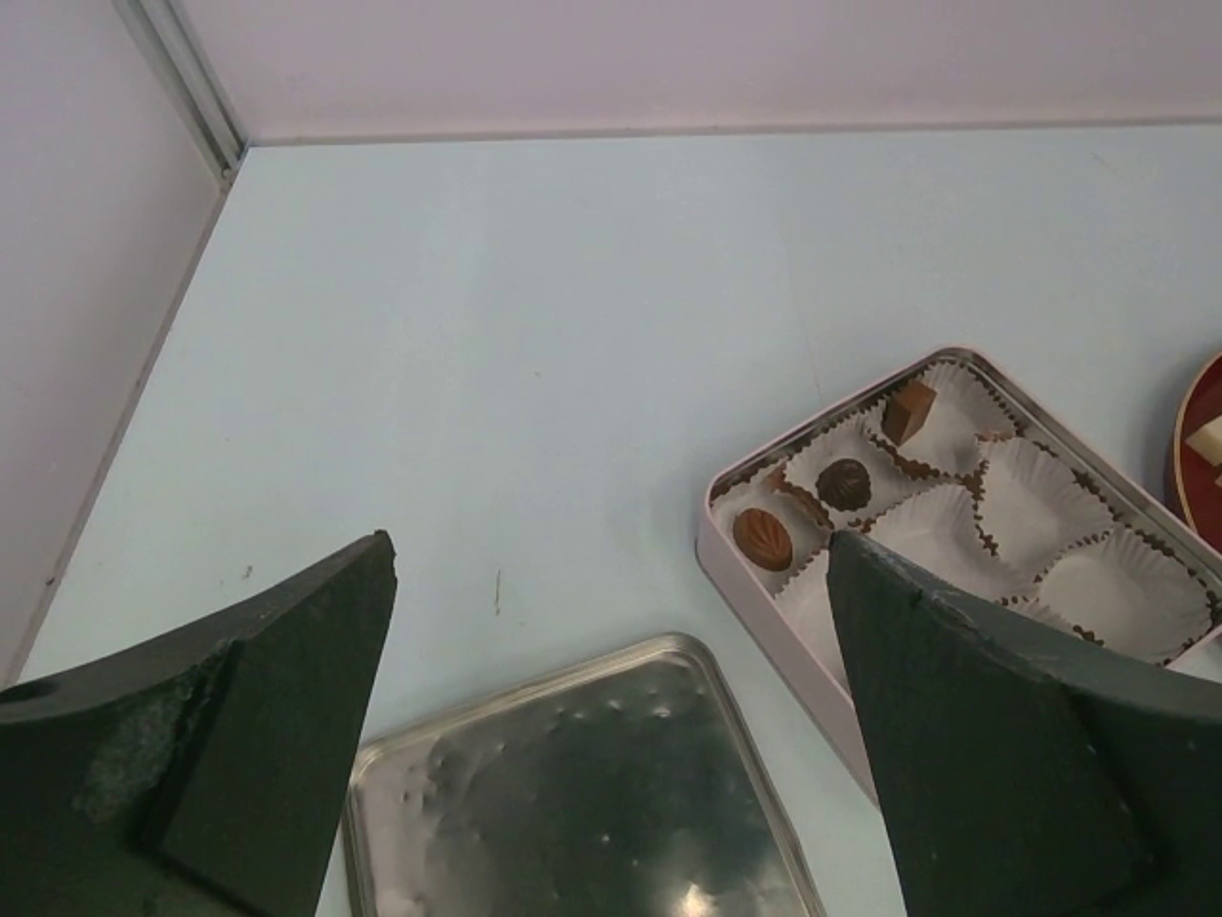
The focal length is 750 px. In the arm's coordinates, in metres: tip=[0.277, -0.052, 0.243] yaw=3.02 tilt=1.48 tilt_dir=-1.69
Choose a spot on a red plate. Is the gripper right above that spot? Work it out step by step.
Red plate: pixel (1194, 491)
Where the gripper would land: (632, 782)
Error right in the picture ≈ 0.307 m
Error up in the picture ≈ 0.141 m
Picture right, in the arm's axes = (cos(yaw), sin(yaw)) = (cos(3.02), sin(3.02)) = (-0.993, 0.121)
Picture up, in the arm's axes = (-sin(yaw), cos(yaw)) = (-0.121, -0.993)
Move = error right × picture right + error up × picture up = 0.307 × (-0.993, 0.121) + 0.141 × (-0.121, -0.993) = (-0.322, -0.103) m
New position = tip + move = (0.277, -0.052) + (-0.322, -0.103) = (-0.045, -0.155) m
Length of the move = √((-0.322)² + (-0.103)²) = 0.338 m
Lined up (within 0.02 m)? 0.338 ≥ 0.02, so no
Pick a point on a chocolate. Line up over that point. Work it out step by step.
Chocolate: pixel (842, 486)
Where the gripper would land: (632, 782)
Error right in the picture ≈ 0.115 m
Error up in the picture ≈ 0.143 m
Picture right, in the arm's axes = (cos(yaw), sin(yaw)) = (cos(3.02), sin(3.02)) = (-0.993, 0.121)
Picture up, in the arm's axes = (-sin(yaw), cos(yaw)) = (-0.121, -0.993)
Move = error right × picture right + error up × picture up = 0.115 × (-0.993, 0.121) + 0.143 × (-0.121, -0.993) = (-0.131, -0.128) m
New position = tip + move = (0.277, -0.052) + (-0.131, -0.128) = (0.146, -0.180) m
Length of the move = √((-0.131)² + (-0.128)²) = 0.183 m
Already lined up (within 0.02 m)? 0.183 ≥ 0.02, so no
